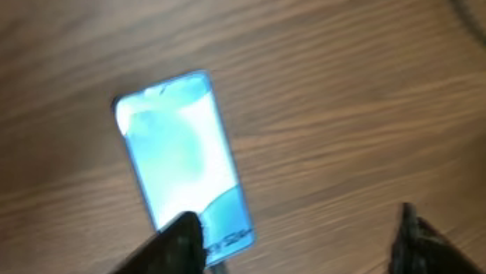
Do you need to move left to be aligned with the phone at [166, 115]?
Options: No | Yes
Yes
How far away does the phone sit from the point where this was shot?
Options: 28.1 inches | 55.7 inches | 14.1 inches | 110.8 inches
14.1 inches
